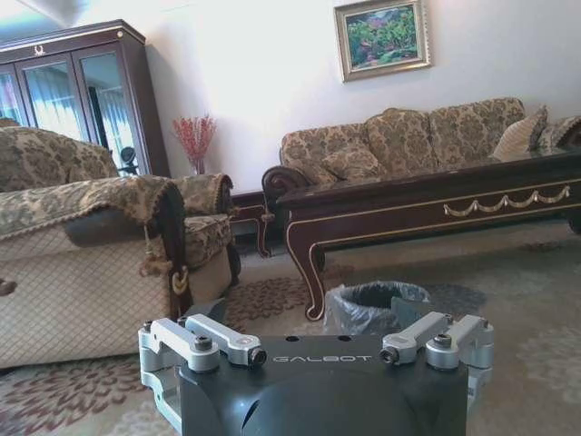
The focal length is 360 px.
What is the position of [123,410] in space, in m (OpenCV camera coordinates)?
(-0.485, 0.531, 1.015)

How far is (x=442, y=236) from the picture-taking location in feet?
7.914

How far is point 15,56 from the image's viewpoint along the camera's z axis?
299.2 cm

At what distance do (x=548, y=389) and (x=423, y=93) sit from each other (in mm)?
2920

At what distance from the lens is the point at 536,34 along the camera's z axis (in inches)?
121.72

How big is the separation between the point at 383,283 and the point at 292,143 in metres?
2.293

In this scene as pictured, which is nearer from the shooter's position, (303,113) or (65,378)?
(65,378)

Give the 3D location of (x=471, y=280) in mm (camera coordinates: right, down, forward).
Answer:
(795, 250, 1588)

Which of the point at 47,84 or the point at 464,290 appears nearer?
the point at 464,290

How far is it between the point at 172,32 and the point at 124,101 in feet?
2.773

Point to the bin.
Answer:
(372, 304)

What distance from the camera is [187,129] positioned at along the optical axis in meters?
3.177

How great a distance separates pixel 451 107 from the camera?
3.007 meters

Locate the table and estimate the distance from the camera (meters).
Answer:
(436,194), 1.327 meters

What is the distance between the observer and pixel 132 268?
119.7 cm

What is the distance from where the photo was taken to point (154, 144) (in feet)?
10.600

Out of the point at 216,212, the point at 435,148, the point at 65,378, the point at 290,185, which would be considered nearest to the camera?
the point at 65,378

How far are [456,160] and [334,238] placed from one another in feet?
6.409

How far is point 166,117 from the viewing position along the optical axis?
3.400 meters
